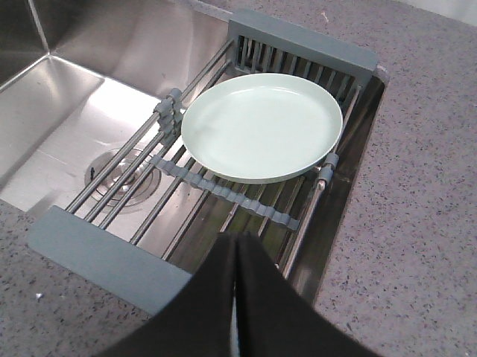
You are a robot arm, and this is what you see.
How wide is the plate, so I know how far to open the claw? I need it in meters. A rough figure will do. The plate: about 0.17 m.
From the camera, how far is the plate? I need it in meters. A rough figure will do. Roughly 0.43 m from the viewpoint.
